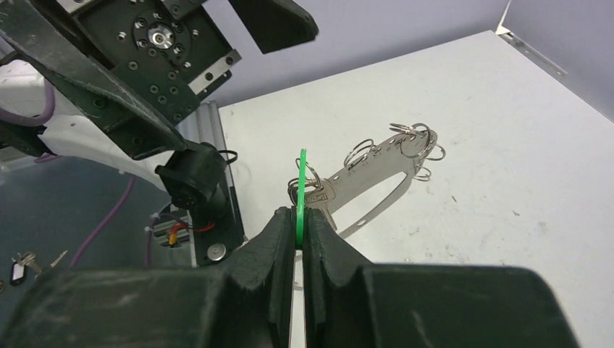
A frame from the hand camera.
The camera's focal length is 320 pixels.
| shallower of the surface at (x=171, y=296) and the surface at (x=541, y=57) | surface at (x=171, y=296) |
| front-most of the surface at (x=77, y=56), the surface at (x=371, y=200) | surface at (x=77, y=56) |
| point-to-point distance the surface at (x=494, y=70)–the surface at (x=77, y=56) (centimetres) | 77.7 |
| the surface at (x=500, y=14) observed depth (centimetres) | 78.3 |
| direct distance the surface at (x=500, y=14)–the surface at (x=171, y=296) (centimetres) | 99.6 |
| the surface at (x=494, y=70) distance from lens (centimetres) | 69.4 |
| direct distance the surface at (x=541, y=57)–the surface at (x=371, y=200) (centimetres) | 56.5 |
